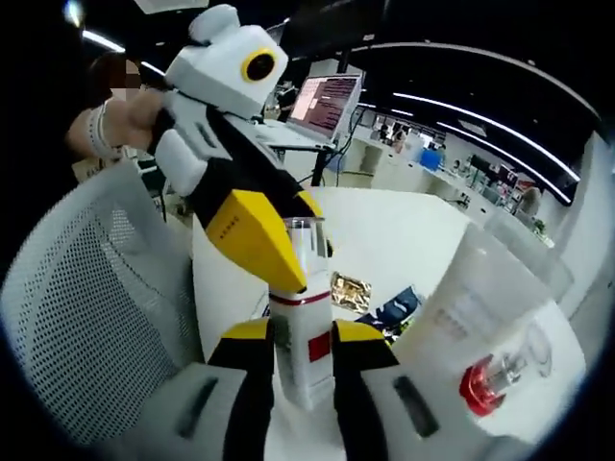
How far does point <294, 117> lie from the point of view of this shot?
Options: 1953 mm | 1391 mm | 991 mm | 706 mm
706 mm
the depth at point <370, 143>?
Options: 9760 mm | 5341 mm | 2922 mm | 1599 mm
2922 mm
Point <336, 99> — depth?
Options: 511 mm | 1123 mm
511 mm
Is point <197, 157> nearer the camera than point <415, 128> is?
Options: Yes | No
Yes
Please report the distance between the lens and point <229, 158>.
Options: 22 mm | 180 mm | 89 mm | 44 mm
89 mm
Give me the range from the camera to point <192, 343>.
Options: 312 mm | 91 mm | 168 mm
168 mm
